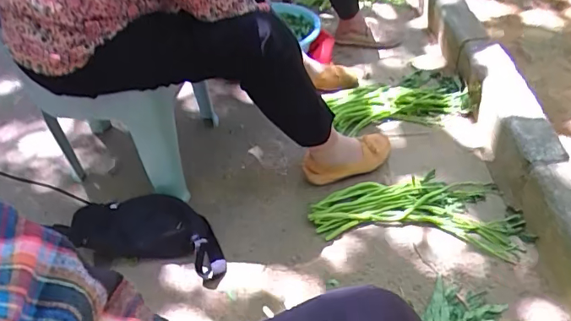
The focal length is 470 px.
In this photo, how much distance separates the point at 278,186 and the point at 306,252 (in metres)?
0.190

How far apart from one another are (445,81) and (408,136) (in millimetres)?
293

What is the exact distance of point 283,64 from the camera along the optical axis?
85.8cm

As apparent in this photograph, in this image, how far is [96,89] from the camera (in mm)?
880

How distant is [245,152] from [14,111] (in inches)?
31.75

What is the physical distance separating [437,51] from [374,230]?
822 mm

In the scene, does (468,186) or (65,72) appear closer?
(65,72)

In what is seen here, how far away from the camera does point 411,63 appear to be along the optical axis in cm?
155.6

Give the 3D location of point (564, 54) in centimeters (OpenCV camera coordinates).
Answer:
(91.6, -34.8, 155.7)

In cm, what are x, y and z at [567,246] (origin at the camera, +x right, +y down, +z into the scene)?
(52.7, 16.0, 88.7)

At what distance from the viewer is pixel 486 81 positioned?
49.98 inches

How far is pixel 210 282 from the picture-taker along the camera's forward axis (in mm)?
968

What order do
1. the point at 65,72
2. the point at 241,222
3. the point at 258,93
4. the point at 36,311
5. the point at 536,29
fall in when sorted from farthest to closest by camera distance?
1. the point at 536,29
2. the point at 241,222
3. the point at 258,93
4. the point at 65,72
5. the point at 36,311

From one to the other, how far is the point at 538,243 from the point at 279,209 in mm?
548

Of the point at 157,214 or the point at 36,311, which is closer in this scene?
the point at 36,311

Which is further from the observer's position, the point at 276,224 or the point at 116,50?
the point at 276,224

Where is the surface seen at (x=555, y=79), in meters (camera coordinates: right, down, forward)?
(0.782, -0.234, 1.375)

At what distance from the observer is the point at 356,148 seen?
1.132 metres

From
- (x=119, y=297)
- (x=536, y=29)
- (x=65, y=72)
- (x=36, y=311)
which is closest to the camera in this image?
(x=36, y=311)

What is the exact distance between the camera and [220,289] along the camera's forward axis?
0.957 metres

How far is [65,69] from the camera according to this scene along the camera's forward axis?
82.7cm

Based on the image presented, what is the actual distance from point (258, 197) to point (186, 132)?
0.338 meters

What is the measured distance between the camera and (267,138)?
124.2 centimetres
